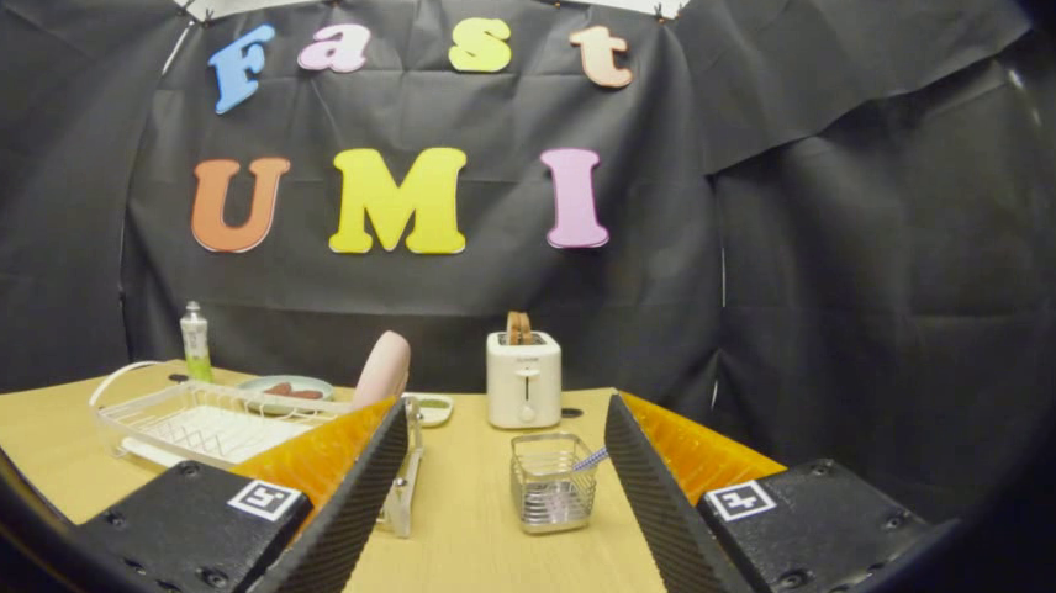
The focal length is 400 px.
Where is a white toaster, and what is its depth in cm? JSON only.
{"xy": [524, 380], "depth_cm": 59.5}
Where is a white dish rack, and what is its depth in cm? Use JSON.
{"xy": [205, 424], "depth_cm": 40.0}
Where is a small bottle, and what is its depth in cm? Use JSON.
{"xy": [195, 340], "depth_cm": 57.2}
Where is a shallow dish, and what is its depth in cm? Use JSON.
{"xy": [286, 387], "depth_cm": 67.4}
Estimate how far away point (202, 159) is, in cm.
86.3
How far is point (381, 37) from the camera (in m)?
1.004
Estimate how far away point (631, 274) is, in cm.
101.1
